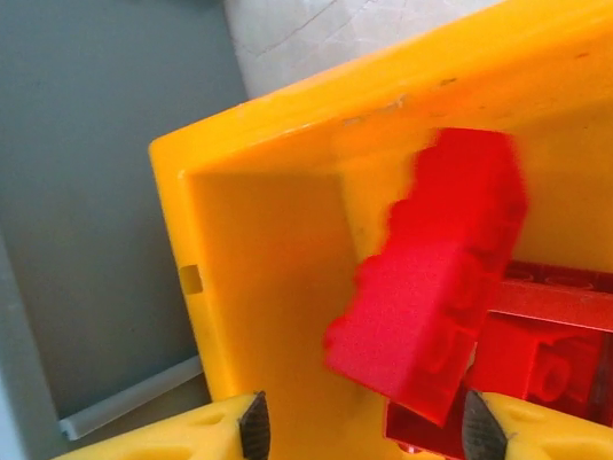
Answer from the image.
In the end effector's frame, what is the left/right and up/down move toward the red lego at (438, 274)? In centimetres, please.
1.7 centimetres to the right; 2.0 centimetres up
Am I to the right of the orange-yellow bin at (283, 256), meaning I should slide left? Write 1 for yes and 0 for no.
1
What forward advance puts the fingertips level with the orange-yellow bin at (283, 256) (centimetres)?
about 4.8 centimetres
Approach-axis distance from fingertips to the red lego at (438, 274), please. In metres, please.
about 0.024 metres
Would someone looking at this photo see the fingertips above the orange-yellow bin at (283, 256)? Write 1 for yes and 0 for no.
0
